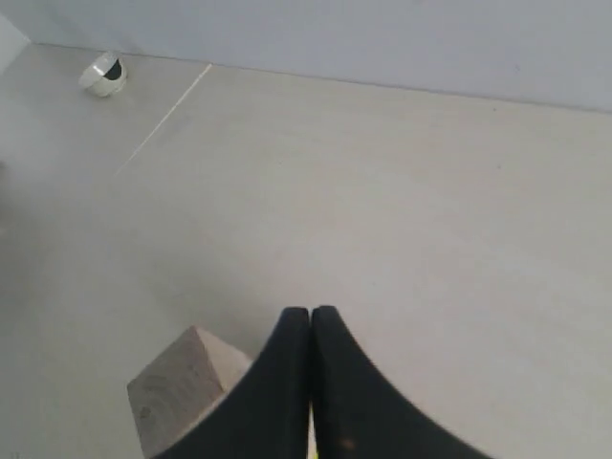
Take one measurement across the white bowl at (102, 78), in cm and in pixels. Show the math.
Actual span ≈ 10.1 cm
Edge pixels: (90, 91), (122, 61)
Span in the image = sqrt((122 - 90)^2 + (91 - 61)^2) = 44 px
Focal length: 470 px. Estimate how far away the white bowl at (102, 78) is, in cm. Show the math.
Distance = focal length * actual span / span in the image = 470 * 10.1 / 44 = 107.9 cm
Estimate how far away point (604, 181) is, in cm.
38.5
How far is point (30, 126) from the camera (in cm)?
129.9
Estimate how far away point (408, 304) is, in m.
0.413
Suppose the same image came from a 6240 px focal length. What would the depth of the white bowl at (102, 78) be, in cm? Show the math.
Distance = focal length * actual span / span in the image = 6240 * 10.1 / 44 = 1432.4 cm
